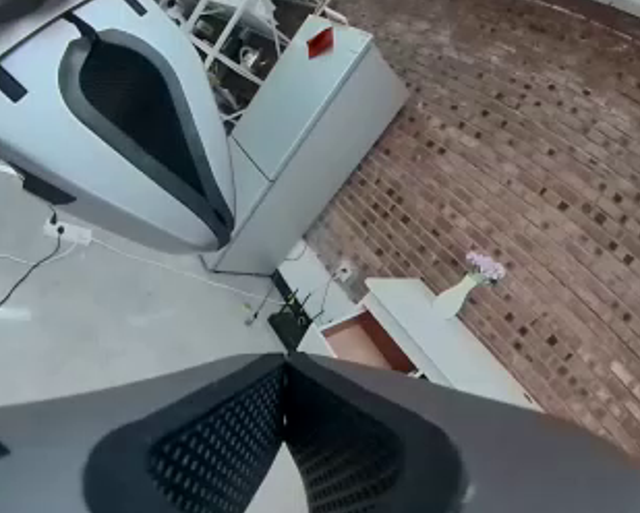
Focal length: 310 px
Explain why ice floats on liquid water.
Ice floats because it is less dense than liquid water.
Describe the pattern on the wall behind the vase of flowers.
Brown brick pattern with scattered darker bricks
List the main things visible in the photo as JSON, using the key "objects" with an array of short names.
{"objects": ["white cabinet", "red item", "vase with flowers", "open drawer", "brick wall", "power strip", "cables", "gripper"]}
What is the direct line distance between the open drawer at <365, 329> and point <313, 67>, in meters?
1.26 meters
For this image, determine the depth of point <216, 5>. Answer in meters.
2.25 meters
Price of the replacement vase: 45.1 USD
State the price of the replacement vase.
45.1 USD
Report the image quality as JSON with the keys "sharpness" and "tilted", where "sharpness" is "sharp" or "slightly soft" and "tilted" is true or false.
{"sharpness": "slightly soft", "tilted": true}
